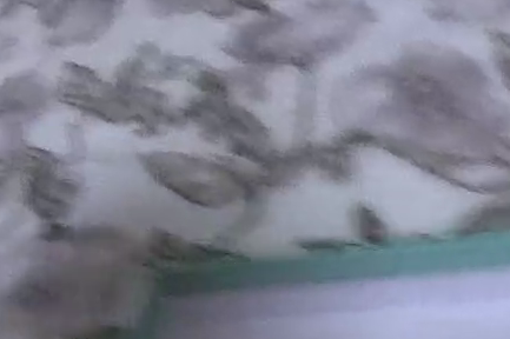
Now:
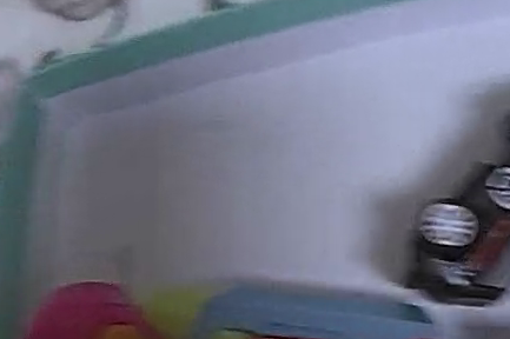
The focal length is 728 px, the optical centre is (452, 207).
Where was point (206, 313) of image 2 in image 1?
out of view
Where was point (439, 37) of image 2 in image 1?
out of view
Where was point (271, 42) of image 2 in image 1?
[441, 284]
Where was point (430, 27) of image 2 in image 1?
out of view
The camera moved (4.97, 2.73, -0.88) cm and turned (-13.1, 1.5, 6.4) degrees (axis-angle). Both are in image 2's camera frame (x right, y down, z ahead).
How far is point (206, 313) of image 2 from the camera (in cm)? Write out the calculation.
In image 1: out of view, so can't triangulate
Depth by eye: about 18.4 cm
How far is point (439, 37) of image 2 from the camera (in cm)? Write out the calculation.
In image 1: out of view, so can't triangulate
Depth by eye: about 23.3 cm
